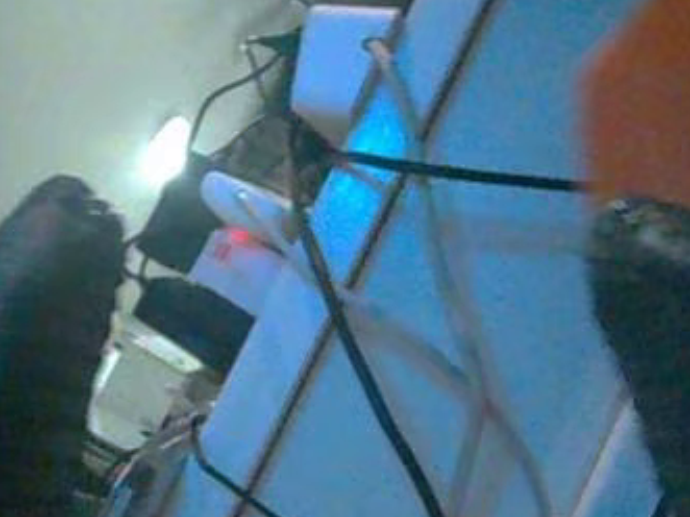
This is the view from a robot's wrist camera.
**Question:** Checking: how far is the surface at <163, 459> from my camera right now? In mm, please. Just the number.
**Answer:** 508

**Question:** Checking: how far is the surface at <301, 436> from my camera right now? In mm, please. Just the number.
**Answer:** 504

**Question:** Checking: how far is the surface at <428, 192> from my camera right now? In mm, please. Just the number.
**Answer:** 501

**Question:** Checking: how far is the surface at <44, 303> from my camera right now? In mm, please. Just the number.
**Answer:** 78

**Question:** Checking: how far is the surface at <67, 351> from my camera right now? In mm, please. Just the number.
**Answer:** 83

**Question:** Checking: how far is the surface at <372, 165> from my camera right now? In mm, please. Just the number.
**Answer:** 473

